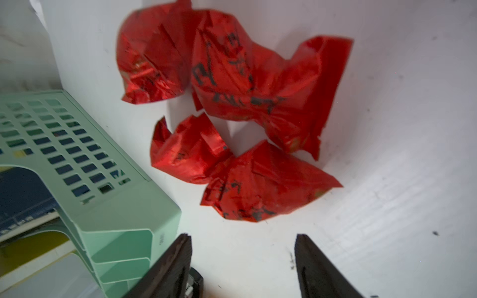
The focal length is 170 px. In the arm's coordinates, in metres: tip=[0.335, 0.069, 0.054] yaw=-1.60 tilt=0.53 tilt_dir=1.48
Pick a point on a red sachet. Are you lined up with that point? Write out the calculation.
Red sachet: pixel (191, 153)
Spot straight below the gripper: (271, 190)
Error right in the picture ≈ -0.051 m
Error up in the picture ≈ 0.033 m
Picture right, in the arm's axes = (cos(yaw), sin(yaw)) = (cos(-1.60), sin(-1.60)) = (-0.029, -1.000)
Picture up, in the arm's axes = (-sin(yaw), cos(yaw)) = (1.000, -0.029)
Move = error right * picture right + error up * picture up = -0.051 * (-0.029, -1.000) + 0.033 * (1.000, -0.029) = (0.034, 0.050) m
Goal = tip + move = (0.335, 0.069) + (0.034, 0.050) = (0.369, 0.119) m
Length of the move = sqrt(0.034^2 + 0.050^2) = 0.060 m
Lined up (within 0.02 m)? 0.060 >= 0.02, so no
